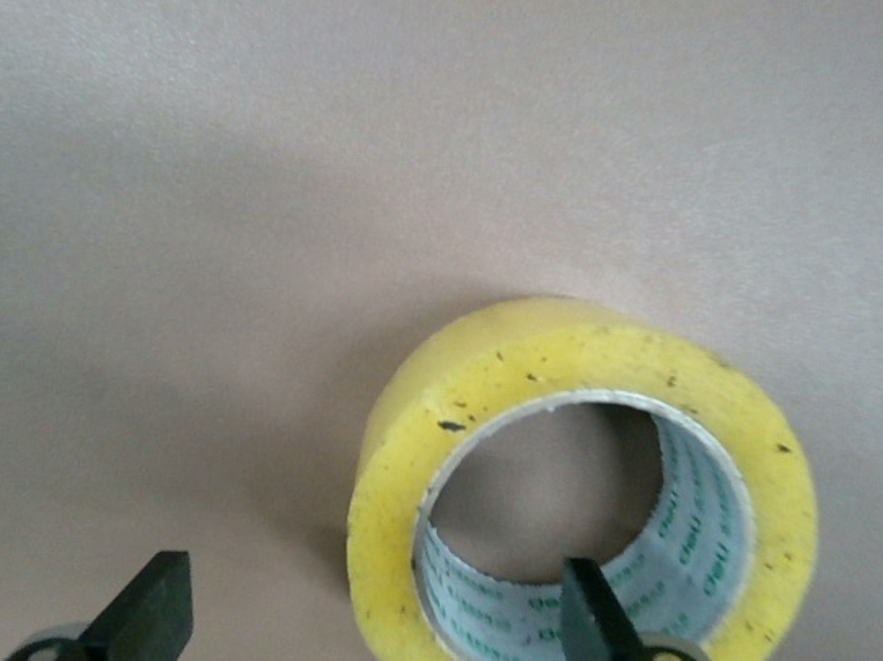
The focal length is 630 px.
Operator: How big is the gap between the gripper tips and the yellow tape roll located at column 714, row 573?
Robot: 8.6 centimetres
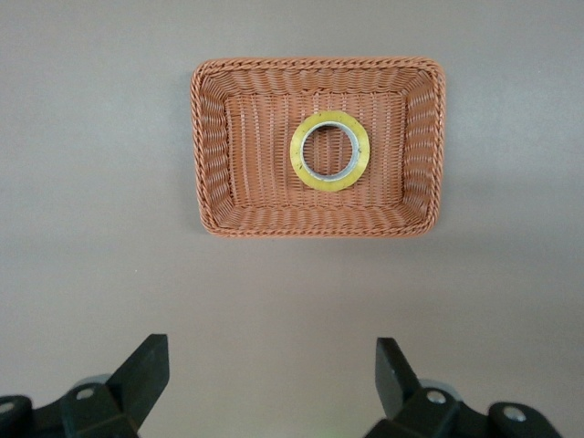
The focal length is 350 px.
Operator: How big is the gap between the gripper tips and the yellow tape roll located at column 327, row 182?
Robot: 37.2 centimetres
